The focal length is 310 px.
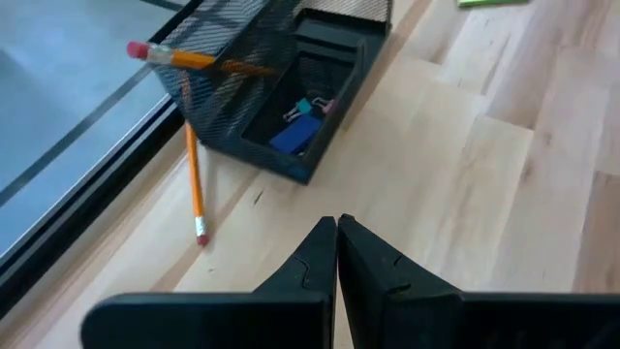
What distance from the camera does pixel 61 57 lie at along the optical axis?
180.4 cm

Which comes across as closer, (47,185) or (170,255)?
(170,255)

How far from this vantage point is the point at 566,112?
25.4 cm

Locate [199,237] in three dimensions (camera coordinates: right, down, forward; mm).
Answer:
(-82, 44, 226)

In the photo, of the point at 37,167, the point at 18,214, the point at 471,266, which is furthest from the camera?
the point at 37,167

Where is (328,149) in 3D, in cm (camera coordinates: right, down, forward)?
(1.4, -2.3, 26.0)

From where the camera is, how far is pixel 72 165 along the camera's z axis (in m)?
1.374

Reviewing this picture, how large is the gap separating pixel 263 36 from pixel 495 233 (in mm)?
218

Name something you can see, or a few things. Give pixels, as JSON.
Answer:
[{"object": "orange pencil", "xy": [184, 58]}]

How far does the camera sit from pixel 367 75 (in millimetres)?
300

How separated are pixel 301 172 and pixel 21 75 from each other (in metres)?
2.299

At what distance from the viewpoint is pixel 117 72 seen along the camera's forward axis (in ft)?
5.534

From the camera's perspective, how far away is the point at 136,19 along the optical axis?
6.343ft

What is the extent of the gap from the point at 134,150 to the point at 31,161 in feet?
5.283

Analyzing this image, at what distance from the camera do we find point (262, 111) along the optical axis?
0.924 feet

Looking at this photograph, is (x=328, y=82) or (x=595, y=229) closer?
(x=595, y=229)

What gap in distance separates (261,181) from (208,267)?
2.93 inches

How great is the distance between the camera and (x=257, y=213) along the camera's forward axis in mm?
237
